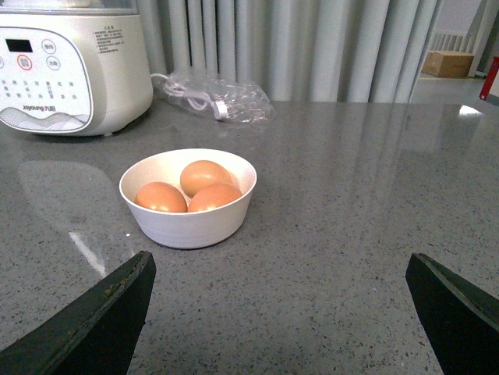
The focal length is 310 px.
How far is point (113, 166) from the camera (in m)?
0.394
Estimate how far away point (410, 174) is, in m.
0.387
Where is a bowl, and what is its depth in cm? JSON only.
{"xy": [185, 230], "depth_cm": 23.7}
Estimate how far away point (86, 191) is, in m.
0.340
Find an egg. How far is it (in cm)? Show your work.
Location: (161, 197)
Opposite edges: (136, 197), (183, 197)
Size in pixels = 183 - 136 = 47 px
Real size ≈ 4.0 cm
Distance from the camera = focal length · real size / size in pixels = 310 · 4.0 / 47 = 26.4 cm
